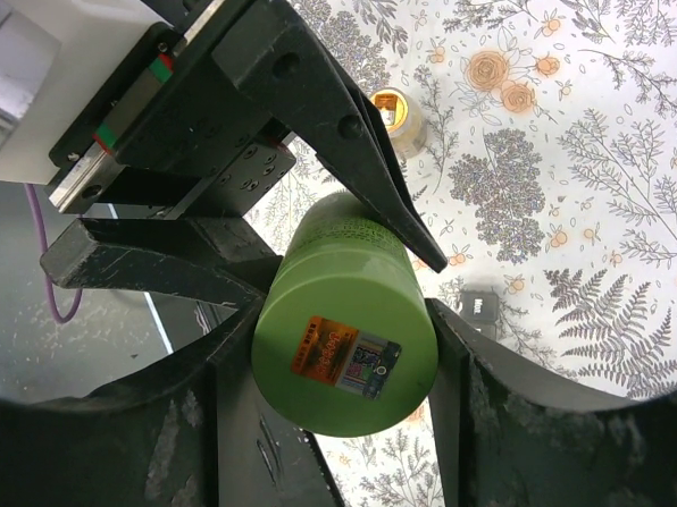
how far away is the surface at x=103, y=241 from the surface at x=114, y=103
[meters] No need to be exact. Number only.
0.04
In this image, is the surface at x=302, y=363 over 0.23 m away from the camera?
No
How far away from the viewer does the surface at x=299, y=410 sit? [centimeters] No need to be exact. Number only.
12
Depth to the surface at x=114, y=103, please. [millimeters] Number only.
118
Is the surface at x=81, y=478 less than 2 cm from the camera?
No
